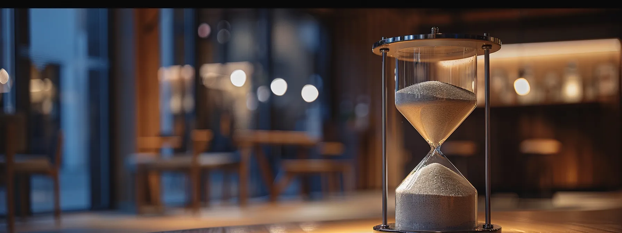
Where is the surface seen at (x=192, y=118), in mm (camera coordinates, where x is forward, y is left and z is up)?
(6762, 1383, -22)

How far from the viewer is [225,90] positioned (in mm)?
7426

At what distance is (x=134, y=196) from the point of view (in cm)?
592

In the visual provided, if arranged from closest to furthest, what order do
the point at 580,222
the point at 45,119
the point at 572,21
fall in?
the point at 580,222 → the point at 45,119 → the point at 572,21

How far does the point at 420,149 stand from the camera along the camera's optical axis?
6.62 metres

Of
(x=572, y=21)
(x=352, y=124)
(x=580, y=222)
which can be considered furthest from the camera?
(x=352, y=124)

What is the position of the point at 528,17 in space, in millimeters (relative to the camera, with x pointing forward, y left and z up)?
(6566, -2463, 1119)

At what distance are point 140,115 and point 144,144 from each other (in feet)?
1.18

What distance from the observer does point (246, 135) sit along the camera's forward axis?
238 inches

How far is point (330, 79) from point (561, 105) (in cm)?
374

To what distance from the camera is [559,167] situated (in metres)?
6.22

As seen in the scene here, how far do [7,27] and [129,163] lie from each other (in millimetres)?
1595

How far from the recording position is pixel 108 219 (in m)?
4.90

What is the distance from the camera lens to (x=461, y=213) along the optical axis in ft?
2.90

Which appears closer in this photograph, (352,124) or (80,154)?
(80,154)

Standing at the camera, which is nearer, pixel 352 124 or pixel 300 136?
pixel 300 136

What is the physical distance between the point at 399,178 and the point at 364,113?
1176mm

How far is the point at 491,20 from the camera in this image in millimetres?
6852

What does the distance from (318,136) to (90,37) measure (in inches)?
116

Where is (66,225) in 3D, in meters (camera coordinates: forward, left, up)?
(4.50, 1.90, -0.85)

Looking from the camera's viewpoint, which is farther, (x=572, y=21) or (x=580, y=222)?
(x=572, y=21)

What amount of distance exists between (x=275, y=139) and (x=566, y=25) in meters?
3.45

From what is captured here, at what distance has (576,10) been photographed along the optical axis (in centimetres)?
647
